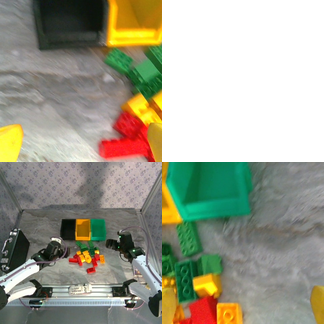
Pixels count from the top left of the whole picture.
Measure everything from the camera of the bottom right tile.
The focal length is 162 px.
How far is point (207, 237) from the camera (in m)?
0.292
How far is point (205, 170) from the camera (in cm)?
32.9
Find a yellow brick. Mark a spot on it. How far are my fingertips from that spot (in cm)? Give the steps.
Where the fingertips would meet: pixel (243, 294), depth ≈ 9.3 cm
Yellow brick: pixel (229, 318), depth ≈ 22.6 cm
Forward = object depth - fingertip depth = 22.6 - 9.3 = 13.3 cm
Right of the fingertips ≈ -1.9 cm
Down from the fingertips ≈ 8.4 cm
Total distance = √(forward² + right² + down²) = √(13.3² + (-1.9)² + 8.4²) = 15.8 cm
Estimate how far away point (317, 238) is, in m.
0.238
